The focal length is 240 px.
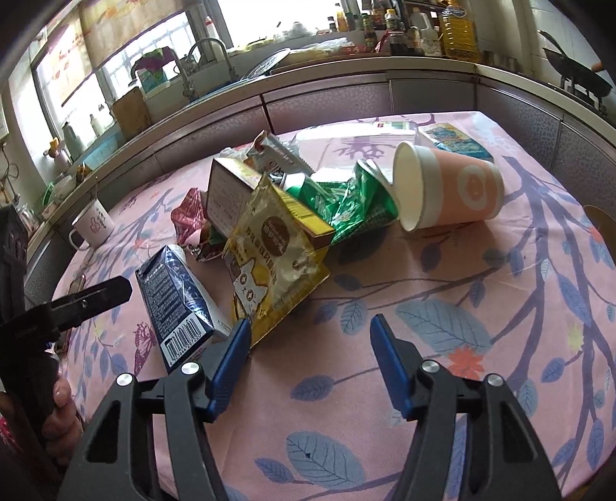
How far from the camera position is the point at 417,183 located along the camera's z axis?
144 mm

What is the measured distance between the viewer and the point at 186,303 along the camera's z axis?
13.5 centimetres

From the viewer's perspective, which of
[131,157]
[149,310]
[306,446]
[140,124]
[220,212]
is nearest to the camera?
[306,446]

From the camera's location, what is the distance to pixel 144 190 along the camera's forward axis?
526 millimetres

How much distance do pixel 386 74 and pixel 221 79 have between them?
710mm

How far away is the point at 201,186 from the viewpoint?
1.222 feet

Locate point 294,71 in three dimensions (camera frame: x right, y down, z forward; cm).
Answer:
(-4.0, -52.1, 48.4)

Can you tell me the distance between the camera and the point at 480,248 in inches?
6.28

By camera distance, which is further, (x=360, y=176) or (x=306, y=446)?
(x=360, y=176)

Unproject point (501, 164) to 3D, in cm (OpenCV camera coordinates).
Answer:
(26.0, -13.5, 22.0)

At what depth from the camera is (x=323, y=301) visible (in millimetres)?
171

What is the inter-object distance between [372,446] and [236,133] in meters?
0.733

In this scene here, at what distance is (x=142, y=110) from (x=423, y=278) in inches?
54.23

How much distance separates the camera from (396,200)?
0.531 feet

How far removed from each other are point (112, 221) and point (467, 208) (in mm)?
646

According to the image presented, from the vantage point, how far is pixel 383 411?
0.115 meters

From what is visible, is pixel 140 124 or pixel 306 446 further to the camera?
pixel 140 124
